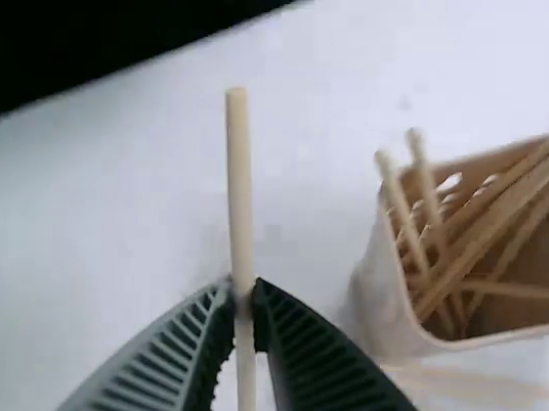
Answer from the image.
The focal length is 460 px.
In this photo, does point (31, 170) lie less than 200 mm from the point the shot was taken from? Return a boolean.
false

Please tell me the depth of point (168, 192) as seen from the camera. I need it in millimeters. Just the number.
348

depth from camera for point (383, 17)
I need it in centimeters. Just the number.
37.3

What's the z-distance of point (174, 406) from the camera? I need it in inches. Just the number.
3.4

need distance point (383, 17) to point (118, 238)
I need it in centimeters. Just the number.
26.8

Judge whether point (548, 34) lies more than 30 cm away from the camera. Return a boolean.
true

